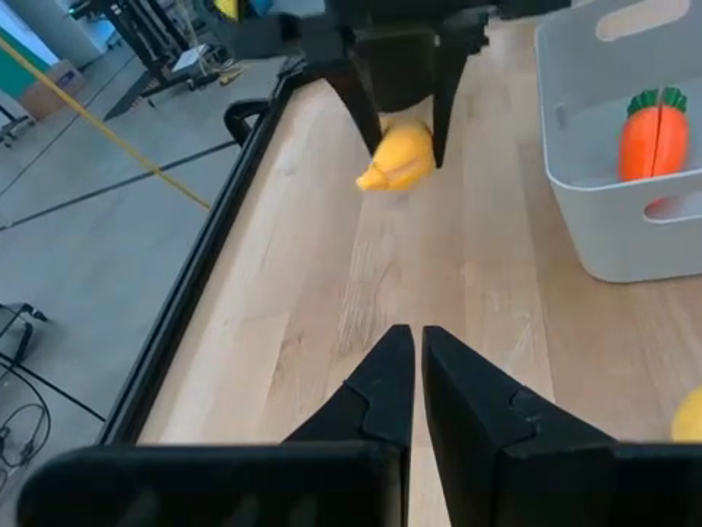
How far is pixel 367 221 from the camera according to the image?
1.343 ft

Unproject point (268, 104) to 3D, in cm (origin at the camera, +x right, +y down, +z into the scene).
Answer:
(-11.0, -21.3, 64.5)

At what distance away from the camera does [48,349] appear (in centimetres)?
232.2

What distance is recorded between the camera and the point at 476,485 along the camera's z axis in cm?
6.9

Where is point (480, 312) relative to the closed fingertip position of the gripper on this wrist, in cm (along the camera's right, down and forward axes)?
(6.5, 1.1, 18.5)

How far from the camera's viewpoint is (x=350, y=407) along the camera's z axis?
0.067 metres

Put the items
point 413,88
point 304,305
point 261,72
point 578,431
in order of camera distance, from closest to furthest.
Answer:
point 578,431 < point 304,305 < point 413,88 < point 261,72

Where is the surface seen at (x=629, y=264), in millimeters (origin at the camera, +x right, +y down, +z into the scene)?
(148, 0, 243)

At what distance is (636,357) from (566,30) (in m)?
0.234

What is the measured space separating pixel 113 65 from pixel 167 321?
588.4 cm

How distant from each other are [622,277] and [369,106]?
174 mm

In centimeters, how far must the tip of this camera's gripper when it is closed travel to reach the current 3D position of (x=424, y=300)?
21.5

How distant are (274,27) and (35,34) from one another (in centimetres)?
625.0

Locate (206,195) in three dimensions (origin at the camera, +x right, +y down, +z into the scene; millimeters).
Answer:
(-778, -369, 2619)

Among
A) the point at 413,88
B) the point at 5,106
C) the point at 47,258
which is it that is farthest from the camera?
the point at 5,106

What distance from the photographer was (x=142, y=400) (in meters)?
0.377

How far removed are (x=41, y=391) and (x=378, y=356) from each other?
249.8cm

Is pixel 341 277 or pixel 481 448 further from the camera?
pixel 341 277

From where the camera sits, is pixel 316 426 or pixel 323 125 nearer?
pixel 316 426

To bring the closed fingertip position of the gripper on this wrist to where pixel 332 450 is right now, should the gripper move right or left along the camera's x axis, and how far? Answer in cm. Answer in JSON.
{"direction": "left", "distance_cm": 1.7}

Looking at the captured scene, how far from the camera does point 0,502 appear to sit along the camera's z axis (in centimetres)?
176.0

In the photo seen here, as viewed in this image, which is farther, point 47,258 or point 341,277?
point 47,258

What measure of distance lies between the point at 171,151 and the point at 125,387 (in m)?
3.230

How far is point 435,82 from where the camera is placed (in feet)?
0.879

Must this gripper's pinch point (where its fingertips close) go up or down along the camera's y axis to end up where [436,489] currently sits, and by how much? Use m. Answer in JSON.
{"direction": "down", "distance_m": 0.090}

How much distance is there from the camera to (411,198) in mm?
401

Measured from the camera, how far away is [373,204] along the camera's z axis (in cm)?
42.1
